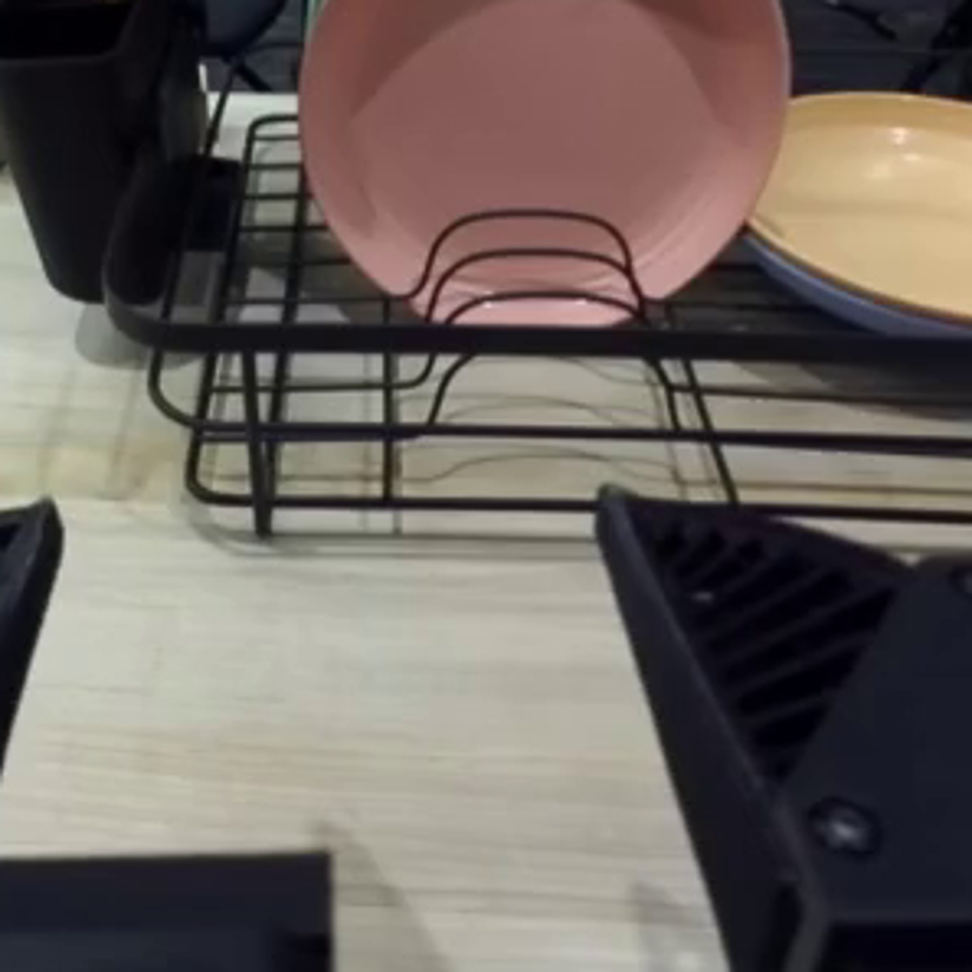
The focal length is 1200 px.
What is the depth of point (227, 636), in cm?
36.2
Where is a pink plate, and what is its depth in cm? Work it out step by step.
Position in the image: (548, 67)
Edge pixels: (302, 85), (787, 85)
Span in the image = 787 - 302 = 485 px
Physical span: about 17.4 cm
Depth = focal length * physical span / span in the image = 1200 * 17.4 / 485 = 43.1 cm
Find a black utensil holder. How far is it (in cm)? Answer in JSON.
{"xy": [126, 47], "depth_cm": 38.5}
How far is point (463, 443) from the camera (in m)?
0.43
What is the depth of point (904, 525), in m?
0.40
